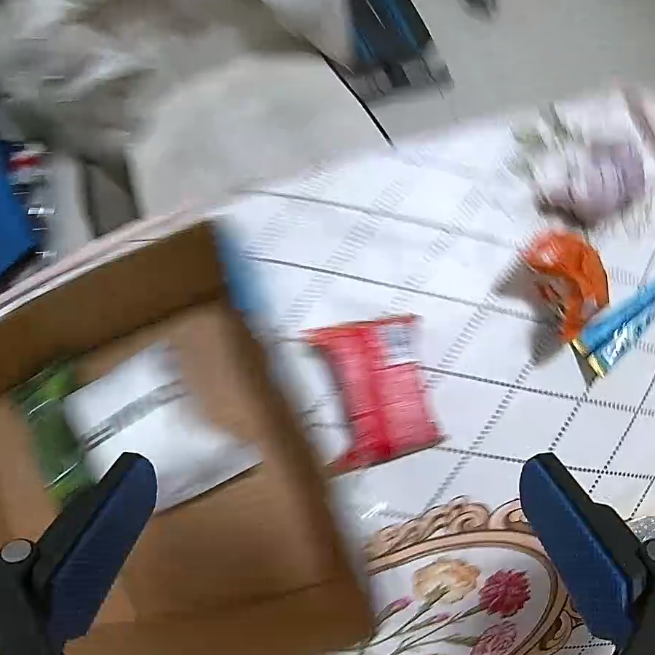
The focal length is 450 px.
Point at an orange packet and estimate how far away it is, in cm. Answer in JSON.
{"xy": [566, 276], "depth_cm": 29.0}
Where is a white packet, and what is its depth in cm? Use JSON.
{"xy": [157, 414], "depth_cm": 26.4}
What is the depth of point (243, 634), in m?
0.239
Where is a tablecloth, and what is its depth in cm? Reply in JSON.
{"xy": [479, 239], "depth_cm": 34.3}
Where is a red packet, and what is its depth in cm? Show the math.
Pixel: (380, 392)
Endpoints: (358, 321), (391, 459)
Size in the image = √((391 - 358)² + (459 - 321)²) = 142 px
Real size ≈ 10.2 cm
Distance = focal length × real size / size in the image = 450 × 10.2 / 142 = 32.3 cm
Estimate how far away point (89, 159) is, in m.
0.728
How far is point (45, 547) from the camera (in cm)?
6.6
